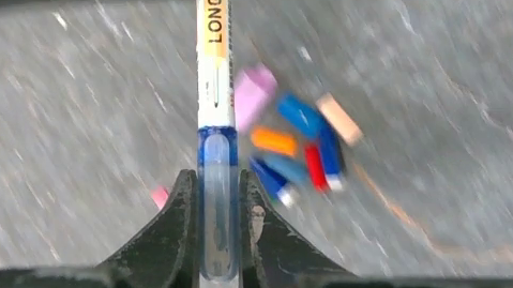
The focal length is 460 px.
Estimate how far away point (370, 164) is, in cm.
30.1
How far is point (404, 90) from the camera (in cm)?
27.5
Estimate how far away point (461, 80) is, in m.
0.26
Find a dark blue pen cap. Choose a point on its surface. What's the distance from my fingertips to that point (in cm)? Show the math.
Where the fingertips would meet: at (222, 180), depth ~ 14.9 cm
Dark blue pen cap: at (296, 110), depth ~ 30.3 cm
Ahead = object depth - fingertip depth = 30.3 - 14.9 = 15.4 cm
Right of the fingertips ~ 4.6 cm
Down from the fingertips ~ -2.6 cm
Straight-line distance = sqrt(ahead**2 + right**2 + down**2) = sqrt(15.4**2 + 4.6**2 + (-2.6)**2) = 16.3 cm
